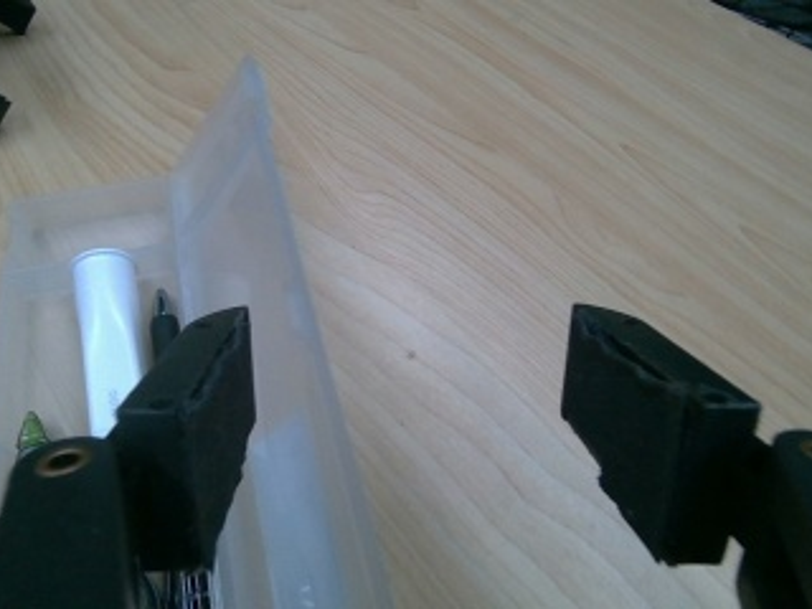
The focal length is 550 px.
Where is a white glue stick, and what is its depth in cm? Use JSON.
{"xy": [105, 272], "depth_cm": 22.4}
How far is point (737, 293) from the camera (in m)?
0.255
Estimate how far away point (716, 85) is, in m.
0.342
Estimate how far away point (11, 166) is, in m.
0.283
